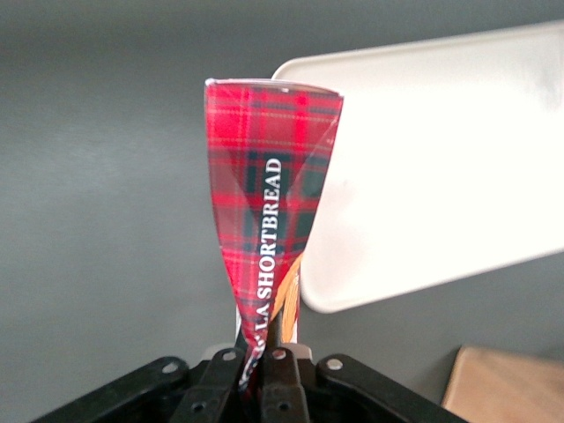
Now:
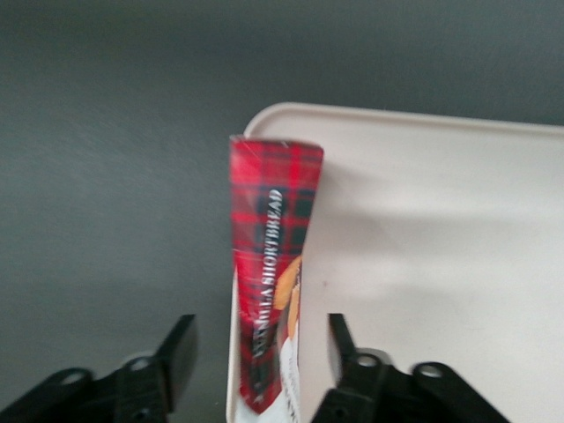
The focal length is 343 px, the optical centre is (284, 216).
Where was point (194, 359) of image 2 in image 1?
on the gripper
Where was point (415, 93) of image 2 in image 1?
[373, 29]
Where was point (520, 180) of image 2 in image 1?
[456, 74]
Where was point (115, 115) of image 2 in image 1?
[168, 97]
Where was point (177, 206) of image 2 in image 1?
hidden
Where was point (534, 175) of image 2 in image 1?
[464, 68]
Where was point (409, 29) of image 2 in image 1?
out of view
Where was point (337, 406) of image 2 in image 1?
on the gripper
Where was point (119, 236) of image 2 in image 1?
[195, 186]
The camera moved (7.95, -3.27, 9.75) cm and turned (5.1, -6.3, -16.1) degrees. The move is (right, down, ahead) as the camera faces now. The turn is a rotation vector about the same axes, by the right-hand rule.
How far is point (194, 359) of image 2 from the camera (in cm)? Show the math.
In image 1: it moves with the camera, so can't triangulate
Depth by eye: about 15.1 cm
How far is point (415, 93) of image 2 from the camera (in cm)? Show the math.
In image 1: (373, 29)
Lens distortion: small
Without the rotation = (373, 29) rotated by (-5.1, 6.3, 16.1) degrees = (455, 96)
Disparity in x = 455 - 415 = 40 px
Pixels from centre = 455 - 284 = 171 px
Depth = (focal length * move right - pixels from centre * move ahead) / disparity = (343 * 7.95 - 171 * 9.75) / 40 = (2726.85 - 1667.25) / 40 = 1059.6 / 40 = 26.5 cm
